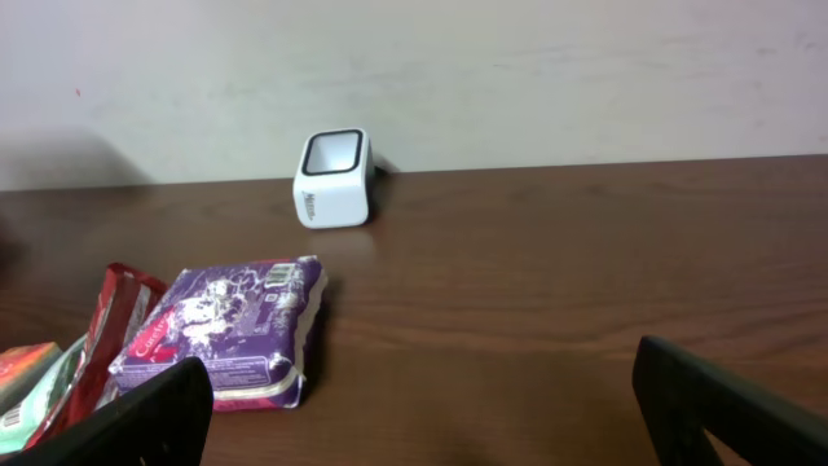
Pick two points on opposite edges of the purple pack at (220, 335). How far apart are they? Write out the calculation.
Actual span ≈ 12.3 cm
Endpoints: (133, 339), (309, 331)
Apparent span = sqrt((309 - 133)^2 + (339 - 331)^2) = 176 px
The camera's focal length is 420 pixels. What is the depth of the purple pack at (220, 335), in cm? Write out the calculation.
Distance = focal length * actual span / apparent span = 420 * 12.3 / 176 = 29.4 cm
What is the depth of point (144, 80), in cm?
63.9
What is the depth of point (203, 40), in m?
0.589
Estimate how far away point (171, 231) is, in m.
0.573
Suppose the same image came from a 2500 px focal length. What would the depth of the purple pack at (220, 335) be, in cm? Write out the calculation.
Distance = focal length * actual span / apparent span = 2500 * 12.3 / 176 = 174.7 cm
